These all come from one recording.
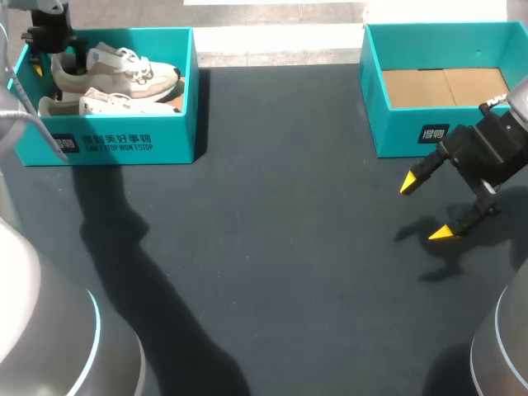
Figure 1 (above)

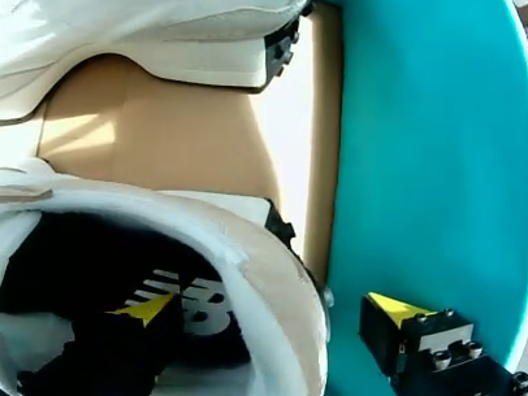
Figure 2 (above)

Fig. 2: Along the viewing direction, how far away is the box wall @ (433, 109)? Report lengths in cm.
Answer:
8.7
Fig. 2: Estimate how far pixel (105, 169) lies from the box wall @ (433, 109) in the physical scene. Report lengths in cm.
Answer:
17.6
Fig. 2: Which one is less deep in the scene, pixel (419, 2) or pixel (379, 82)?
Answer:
pixel (419, 2)
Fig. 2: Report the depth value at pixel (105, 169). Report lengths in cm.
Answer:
15.1
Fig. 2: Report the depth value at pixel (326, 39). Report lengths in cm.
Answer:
17.5
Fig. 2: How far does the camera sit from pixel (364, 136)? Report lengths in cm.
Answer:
14.2
